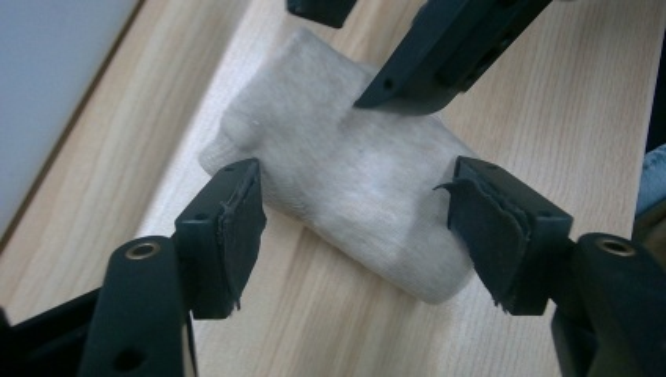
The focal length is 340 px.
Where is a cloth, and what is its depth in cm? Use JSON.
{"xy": [357, 162], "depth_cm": 11.0}
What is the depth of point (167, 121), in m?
0.140
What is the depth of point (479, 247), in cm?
8.9
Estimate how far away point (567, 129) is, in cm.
13.7
